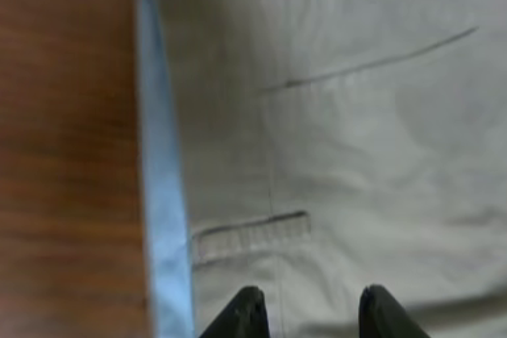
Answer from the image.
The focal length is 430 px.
Along the gripper's forward direction, how far do the fingertips have left to the fabric located at (458, 111), in centimetres? Number only. -> 17.3
L/R offset to the fabric located at (458, 111) from the tips, in centimetres? -> 8.7 to the right
